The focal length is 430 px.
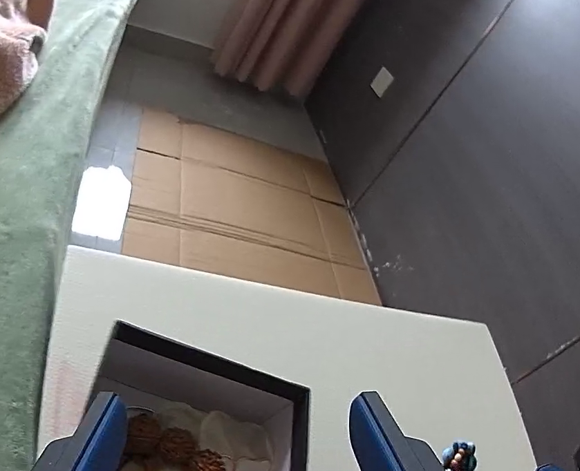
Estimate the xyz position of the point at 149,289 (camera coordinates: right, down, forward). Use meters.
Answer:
(-0.092, 0.034, 0.266)

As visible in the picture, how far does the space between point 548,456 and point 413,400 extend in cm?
52.9

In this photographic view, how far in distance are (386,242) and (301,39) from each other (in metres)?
0.862

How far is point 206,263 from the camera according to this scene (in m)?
0.910

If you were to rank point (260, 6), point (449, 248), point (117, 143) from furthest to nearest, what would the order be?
point (260, 6) → point (117, 143) → point (449, 248)

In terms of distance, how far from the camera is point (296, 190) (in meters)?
1.295

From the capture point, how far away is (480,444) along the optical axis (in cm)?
32.0

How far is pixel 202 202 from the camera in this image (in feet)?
3.427

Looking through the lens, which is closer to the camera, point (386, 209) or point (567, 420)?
point (567, 420)

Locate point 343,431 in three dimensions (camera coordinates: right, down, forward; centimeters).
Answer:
(3.9, 13.1, 26.6)

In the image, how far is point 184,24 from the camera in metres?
1.476

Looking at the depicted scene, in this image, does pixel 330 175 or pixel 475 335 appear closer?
pixel 475 335

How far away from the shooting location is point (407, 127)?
1184 mm

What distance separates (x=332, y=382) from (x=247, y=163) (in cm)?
104.3

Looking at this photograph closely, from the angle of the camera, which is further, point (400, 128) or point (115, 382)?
point (400, 128)

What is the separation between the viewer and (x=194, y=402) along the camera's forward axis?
0.212 m

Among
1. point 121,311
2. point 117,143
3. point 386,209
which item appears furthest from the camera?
point 386,209

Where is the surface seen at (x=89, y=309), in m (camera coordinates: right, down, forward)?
(-0.120, 0.043, 0.232)

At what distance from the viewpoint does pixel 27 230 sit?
0.804 feet

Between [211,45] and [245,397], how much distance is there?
1.621 m

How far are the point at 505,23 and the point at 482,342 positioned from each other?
0.886 metres

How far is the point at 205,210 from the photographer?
3.388 feet

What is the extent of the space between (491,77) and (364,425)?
1.060 metres
